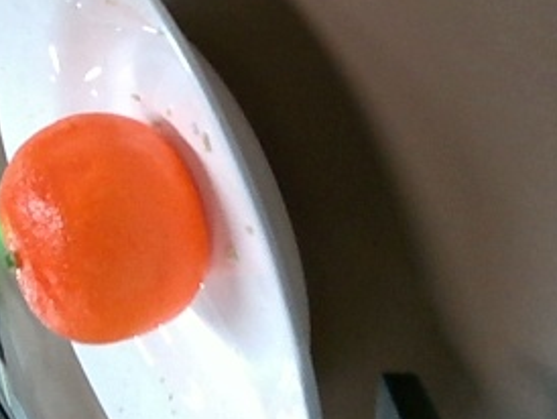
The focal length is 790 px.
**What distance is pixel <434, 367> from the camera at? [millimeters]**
185 millimeters

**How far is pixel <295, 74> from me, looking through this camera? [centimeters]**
18.9 centimeters

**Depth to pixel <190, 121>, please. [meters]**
0.221 meters

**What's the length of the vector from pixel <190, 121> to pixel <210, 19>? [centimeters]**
2.9 centimeters

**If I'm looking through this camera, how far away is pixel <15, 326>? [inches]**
25.8 inches

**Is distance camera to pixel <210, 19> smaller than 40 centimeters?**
Yes

